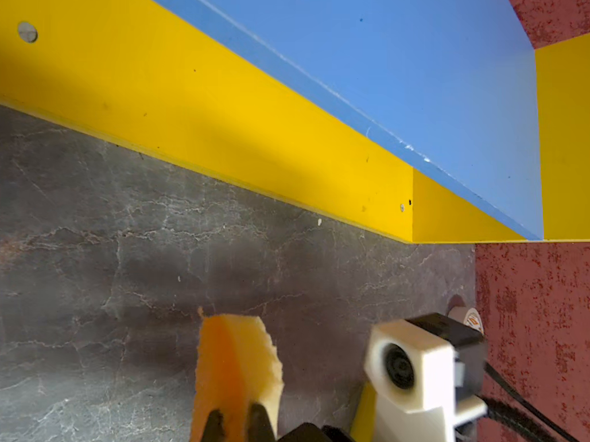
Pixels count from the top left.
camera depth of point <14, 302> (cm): 18.3
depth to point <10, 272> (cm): 18.1
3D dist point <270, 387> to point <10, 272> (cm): 16.2
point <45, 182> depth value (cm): 19.6
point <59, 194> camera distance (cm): 20.2
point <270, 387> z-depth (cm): 10.2
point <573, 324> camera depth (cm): 69.6
